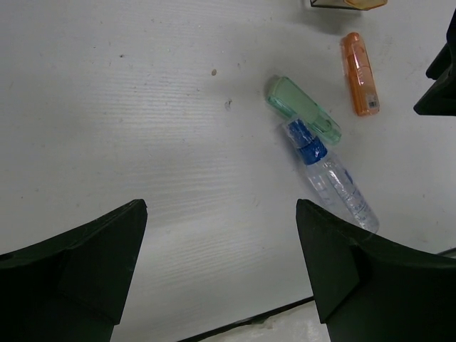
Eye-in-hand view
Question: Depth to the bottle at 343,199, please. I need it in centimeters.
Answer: 24.3 cm

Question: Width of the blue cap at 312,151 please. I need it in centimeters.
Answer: 1.8 cm

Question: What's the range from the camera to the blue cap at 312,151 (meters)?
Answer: 0.236 m

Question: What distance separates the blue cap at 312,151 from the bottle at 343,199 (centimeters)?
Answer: 5.1 cm

